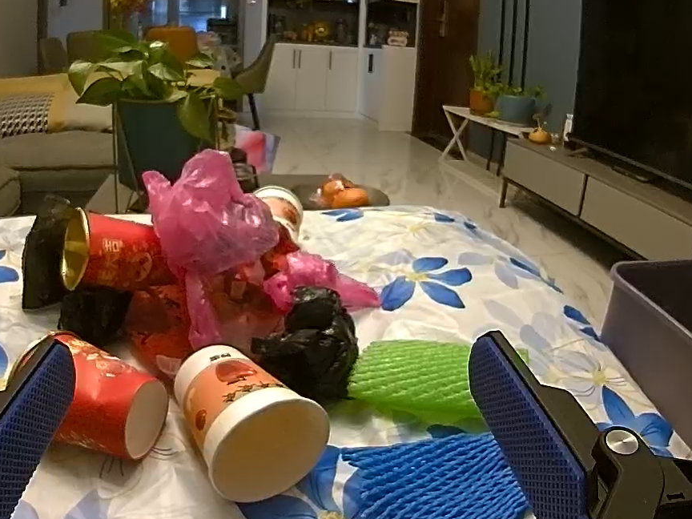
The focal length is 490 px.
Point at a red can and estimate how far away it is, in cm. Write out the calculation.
Location: (106, 251)
Endpoints: (117, 288), (118, 218)
Span in pixels = sqrt((118 - 117)^2 + (288 - 218)^2) = 70 px
Physical span ≈ 5.3 cm
Distance from the camera = focal length * physical span / span in pixels = 490 * 5.3 / 70 = 37.1 cm
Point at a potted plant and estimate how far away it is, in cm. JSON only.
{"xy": [484, 71], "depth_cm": 291.8}
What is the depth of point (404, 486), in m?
0.245
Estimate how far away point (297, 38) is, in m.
5.079
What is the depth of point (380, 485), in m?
0.246
